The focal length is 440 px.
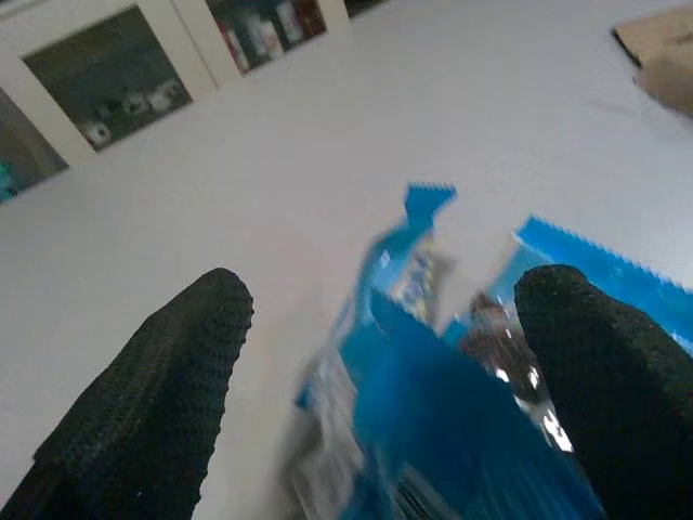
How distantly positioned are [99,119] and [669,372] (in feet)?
3.447

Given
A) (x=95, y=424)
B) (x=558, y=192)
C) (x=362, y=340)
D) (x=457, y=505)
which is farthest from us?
(x=558, y=192)

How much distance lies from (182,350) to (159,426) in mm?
12

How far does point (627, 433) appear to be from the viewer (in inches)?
2.56

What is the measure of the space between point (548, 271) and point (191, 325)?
0.071 m

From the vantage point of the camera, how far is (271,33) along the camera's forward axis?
0.980m

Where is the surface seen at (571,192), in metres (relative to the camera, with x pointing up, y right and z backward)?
(0.031, 0.100, -0.193)

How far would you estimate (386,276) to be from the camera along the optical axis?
5.63 inches

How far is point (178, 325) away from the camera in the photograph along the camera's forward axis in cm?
7.5

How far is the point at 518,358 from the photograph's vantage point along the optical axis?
0.428 ft

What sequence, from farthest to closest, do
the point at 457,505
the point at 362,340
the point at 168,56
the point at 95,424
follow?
the point at 168,56
the point at 362,340
the point at 457,505
the point at 95,424

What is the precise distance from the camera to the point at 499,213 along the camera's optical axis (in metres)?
0.198

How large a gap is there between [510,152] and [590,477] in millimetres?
192

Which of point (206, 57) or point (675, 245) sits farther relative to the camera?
point (206, 57)

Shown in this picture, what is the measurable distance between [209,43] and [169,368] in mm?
981

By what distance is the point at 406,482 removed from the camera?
0.093 m

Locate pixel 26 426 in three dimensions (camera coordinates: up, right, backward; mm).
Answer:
(-77, -150, -205)

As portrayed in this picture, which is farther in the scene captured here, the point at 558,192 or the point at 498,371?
the point at 558,192

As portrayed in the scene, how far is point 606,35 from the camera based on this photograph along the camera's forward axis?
11.55 inches

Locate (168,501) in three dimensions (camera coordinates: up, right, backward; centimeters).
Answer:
(-3.6, -2.7, -6.5)

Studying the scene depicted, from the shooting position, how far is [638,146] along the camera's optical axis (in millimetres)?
202

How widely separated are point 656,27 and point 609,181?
0.157 metres
